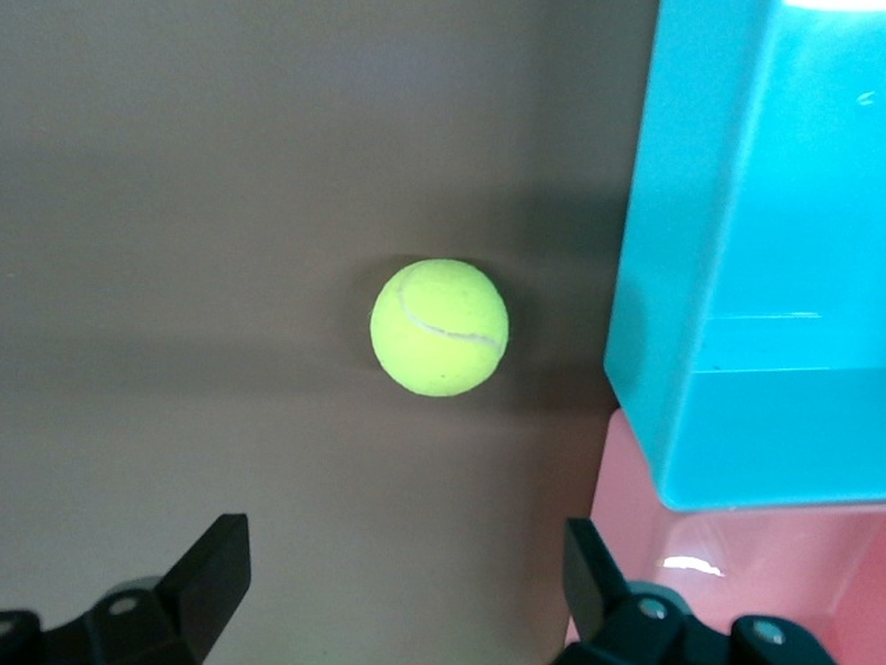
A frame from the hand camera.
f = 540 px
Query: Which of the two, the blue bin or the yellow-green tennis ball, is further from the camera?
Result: blue bin
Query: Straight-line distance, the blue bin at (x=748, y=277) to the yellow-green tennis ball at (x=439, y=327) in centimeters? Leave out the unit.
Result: 19.0
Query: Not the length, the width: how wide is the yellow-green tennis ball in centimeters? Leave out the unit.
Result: 6.8
